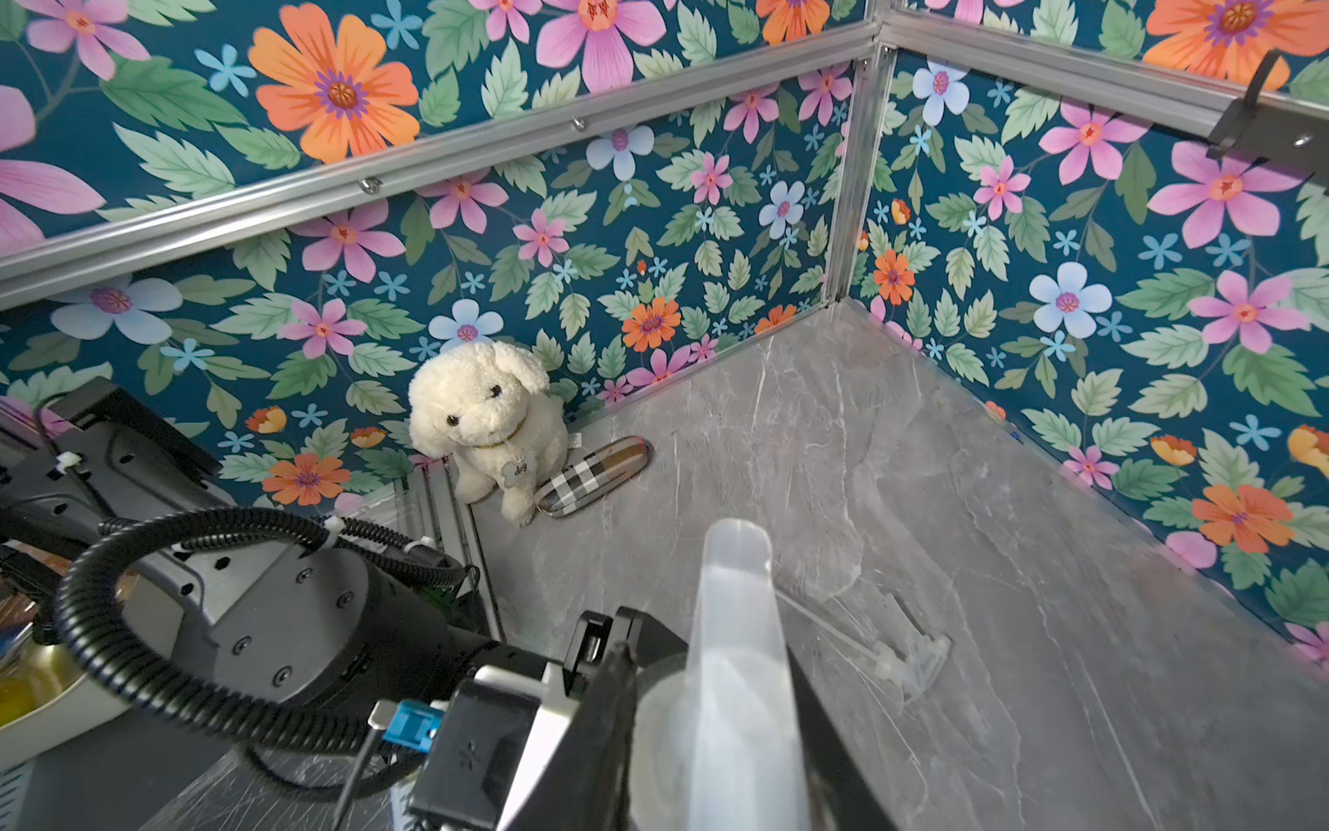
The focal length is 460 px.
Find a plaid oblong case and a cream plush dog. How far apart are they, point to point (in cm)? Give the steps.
Plaid oblong case: pixel (616, 462), depth ≈ 64.3 cm
Cream plush dog: pixel (486, 417), depth ≈ 52.1 cm
Offset across the image ≈ 14.2 cm
Depth offset = 64.3 - 52.1 = 12.2 cm
Total distance = sqrt(offset across the image^2 + depth offset^2) = sqrt(14.2^2 + 12.2^2) = 18.7 cm
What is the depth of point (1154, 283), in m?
0.470
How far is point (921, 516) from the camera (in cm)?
59.6
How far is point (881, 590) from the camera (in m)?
0.543
